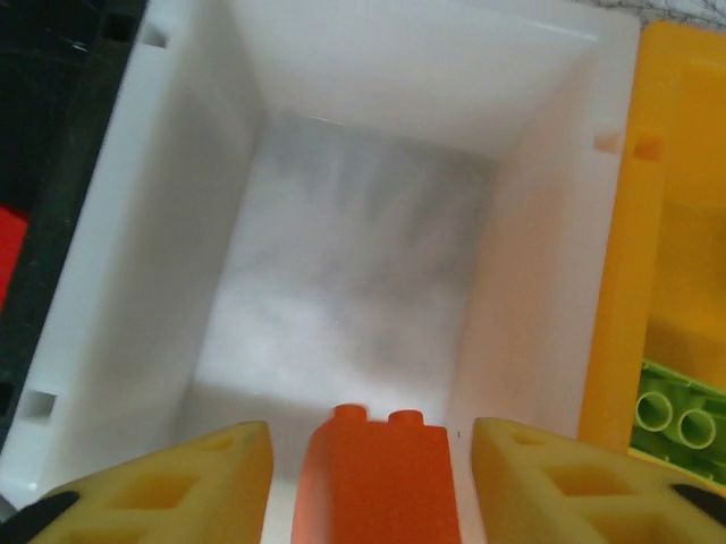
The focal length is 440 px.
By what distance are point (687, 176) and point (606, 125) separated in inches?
2.77

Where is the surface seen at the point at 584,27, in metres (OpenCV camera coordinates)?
(0.053, -0.059, 0.106)

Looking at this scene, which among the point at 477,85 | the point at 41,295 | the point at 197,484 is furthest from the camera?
the point at 477,85

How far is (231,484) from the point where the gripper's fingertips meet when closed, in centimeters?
3.3

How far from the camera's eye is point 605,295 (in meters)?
0.10

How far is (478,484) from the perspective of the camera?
8.9cm

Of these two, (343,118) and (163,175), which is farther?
(343,118)

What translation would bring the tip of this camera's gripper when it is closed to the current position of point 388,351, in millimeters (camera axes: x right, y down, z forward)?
(7, -5, 78)

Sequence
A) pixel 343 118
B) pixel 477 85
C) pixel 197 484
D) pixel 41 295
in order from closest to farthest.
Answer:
pixel 197 484 < pixel 41 295 < pixel 477 85 < pixel 343 118

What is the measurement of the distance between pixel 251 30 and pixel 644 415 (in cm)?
18.1

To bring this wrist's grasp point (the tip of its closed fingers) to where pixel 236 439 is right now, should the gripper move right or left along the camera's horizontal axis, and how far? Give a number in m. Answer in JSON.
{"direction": "left", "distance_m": 0.025}

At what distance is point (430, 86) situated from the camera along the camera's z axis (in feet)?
0.45

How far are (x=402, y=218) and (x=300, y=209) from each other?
4.1 cm

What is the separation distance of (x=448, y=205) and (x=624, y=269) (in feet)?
0.29

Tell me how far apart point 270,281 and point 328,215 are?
0.113ft

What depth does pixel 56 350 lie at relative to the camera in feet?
0.32

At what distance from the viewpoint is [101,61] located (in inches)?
4.05

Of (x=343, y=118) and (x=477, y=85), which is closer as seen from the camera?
(x=477, y=85)

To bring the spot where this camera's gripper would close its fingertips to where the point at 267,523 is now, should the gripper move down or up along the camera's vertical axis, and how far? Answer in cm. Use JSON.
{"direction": "down", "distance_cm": 5.8}

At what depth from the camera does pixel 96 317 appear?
0.10 m

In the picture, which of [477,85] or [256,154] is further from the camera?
[256,154]

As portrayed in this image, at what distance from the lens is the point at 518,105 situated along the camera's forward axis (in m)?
0.14

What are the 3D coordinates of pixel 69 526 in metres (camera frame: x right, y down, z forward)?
(-0.038, 0.033, 0.056)

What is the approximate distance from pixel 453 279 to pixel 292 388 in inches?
2.97

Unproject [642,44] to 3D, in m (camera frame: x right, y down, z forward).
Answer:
(0.067, -0.055, 0.107)

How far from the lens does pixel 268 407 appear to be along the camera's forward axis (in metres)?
0.17

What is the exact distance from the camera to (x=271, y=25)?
0.414ft
